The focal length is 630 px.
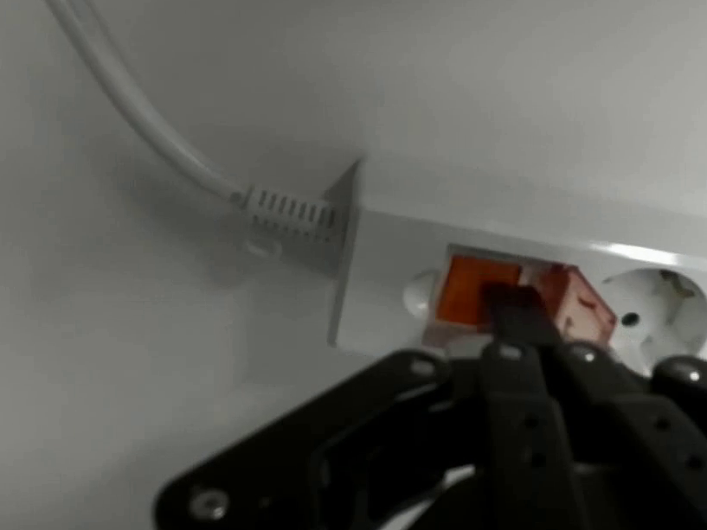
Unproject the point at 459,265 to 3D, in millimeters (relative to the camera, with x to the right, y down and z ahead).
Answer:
(28, 0, 166)

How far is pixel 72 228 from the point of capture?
8.33 inches

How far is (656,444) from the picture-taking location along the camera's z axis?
0.090m

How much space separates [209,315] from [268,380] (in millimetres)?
33

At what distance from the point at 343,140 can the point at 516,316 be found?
7.9 cm

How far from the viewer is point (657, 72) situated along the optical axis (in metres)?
0.176

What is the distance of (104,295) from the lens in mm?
222

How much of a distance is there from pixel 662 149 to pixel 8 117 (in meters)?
0.196

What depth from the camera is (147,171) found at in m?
0.201

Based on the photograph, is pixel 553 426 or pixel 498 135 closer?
pixel 553 426

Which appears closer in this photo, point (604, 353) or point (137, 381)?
point (604, 353)

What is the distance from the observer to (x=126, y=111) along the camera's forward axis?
189mm

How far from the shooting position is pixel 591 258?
15.9 cm

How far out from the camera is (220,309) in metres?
0.222

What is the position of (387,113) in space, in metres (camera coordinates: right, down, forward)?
(0.010, -0.045, 0.187)

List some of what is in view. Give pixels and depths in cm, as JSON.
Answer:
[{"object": "red-orange switch", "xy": [471, 280], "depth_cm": 16.7}]

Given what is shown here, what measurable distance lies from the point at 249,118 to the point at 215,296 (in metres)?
0.064

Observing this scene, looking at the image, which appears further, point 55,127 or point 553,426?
point 55,127
